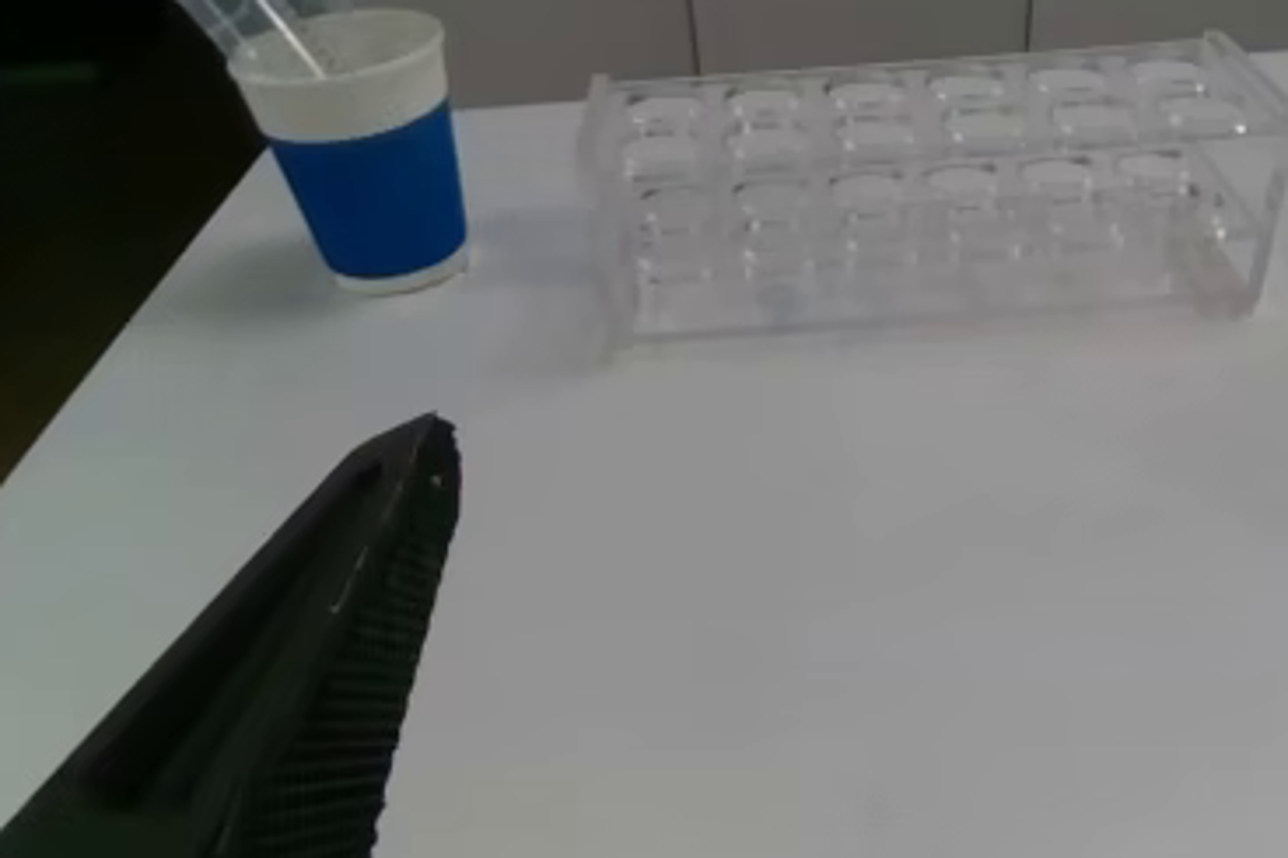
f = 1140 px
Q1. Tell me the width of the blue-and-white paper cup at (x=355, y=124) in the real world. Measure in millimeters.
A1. I'd say 66 millimeters.

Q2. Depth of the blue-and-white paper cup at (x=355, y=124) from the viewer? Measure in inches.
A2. Depth: 15.9 inches.

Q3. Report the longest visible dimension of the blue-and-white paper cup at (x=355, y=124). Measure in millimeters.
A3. I make the blue-and-white paper cup at (x=355, y=124) about 108 millimeters.

